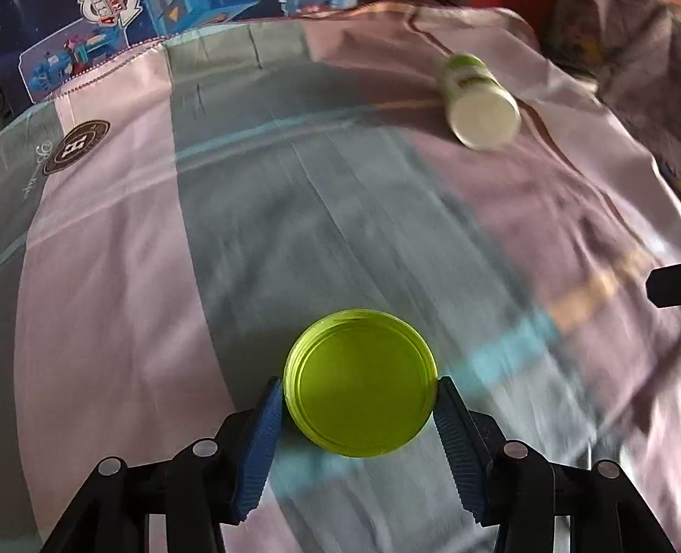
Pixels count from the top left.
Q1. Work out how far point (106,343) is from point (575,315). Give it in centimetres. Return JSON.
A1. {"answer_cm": 24.6}

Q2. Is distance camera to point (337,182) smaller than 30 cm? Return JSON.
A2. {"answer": true}

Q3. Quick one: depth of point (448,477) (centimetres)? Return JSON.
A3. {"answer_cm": 10.9}

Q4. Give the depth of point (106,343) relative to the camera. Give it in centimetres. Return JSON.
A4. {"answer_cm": 13.2}

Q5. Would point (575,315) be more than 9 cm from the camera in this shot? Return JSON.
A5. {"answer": true}

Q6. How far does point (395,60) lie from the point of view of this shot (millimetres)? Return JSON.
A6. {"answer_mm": 300}

